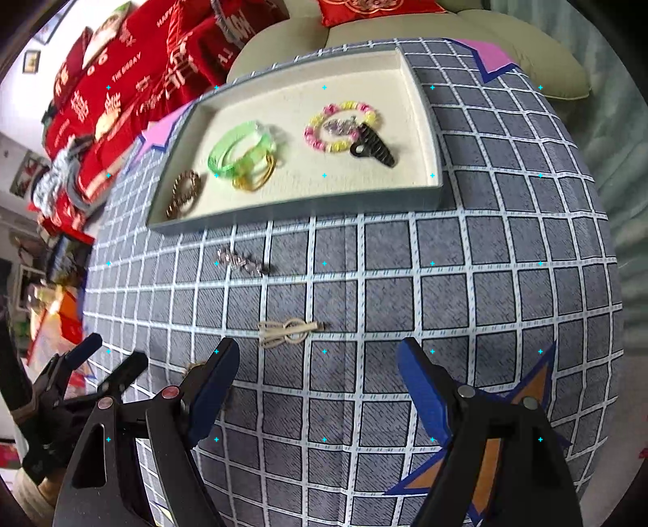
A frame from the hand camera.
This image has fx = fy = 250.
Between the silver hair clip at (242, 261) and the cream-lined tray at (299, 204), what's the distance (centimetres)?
approx. 6.8cm
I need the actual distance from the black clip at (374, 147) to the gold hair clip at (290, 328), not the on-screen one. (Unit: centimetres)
approx. 15.2cm
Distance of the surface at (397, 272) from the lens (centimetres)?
approx. 16.5cm
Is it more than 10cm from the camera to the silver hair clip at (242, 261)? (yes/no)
yes
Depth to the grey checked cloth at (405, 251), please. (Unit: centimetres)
approx. 16.7cm
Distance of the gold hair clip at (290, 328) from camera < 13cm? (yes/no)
no
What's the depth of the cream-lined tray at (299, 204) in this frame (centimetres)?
approx. 17.4cm
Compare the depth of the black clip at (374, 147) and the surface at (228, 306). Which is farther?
the surface at (228, 306)
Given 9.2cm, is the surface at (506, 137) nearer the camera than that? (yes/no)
no
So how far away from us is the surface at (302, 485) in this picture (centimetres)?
approx. 14.9cm
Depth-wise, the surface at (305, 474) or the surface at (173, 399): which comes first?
the surface at (173, 399)
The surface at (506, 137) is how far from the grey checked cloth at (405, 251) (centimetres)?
approx. 16.3cm
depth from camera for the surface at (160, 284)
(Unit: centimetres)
approx. 24.0cm
